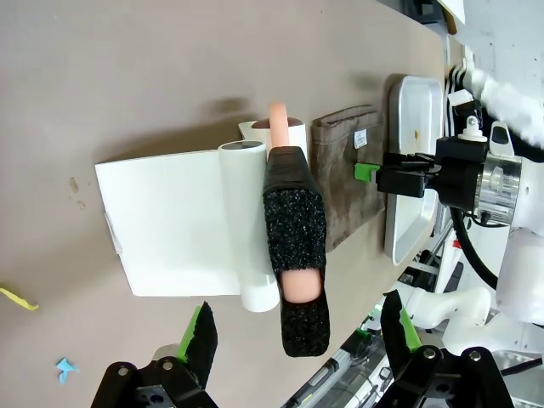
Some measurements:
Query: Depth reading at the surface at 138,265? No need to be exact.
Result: 202 mm.
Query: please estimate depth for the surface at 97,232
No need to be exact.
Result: 186 mm.
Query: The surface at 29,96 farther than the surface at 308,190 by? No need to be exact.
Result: 30 mm.
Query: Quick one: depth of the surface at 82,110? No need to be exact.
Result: 162 mm.
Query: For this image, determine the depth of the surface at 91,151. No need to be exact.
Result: 172 mm.
